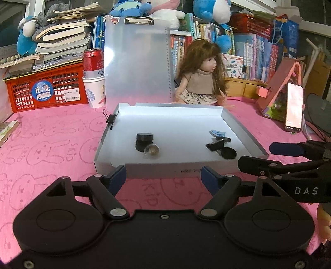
Which sits closer to the camera, the pink worktop @ (52, 144) or point (210, 121), in this frame?
Answer:
pink worktop @ (52, 144)
distance from camera to point (279, 88)? Use inches. Digits only.
Answer:
16.5
Quick one: point (217, 88) or point (167, 104), which is farther out from the camera?
Answer:
point (217, 88)
What is the distance between the camera and point (206, 50)? Use inches. Digits only.
Answer:
16.4
Range to point (287, 90)? Use inches. Digits only.
Answer:
15.4
Give me the direct distance from point (217, 88) to the pink worktop @ (52, 144). Use inches. Digits only.
Answer:
20.1
Tell me the distance from the camera to point (291, 83). Use inches. Digits only.
Answer:
15.1
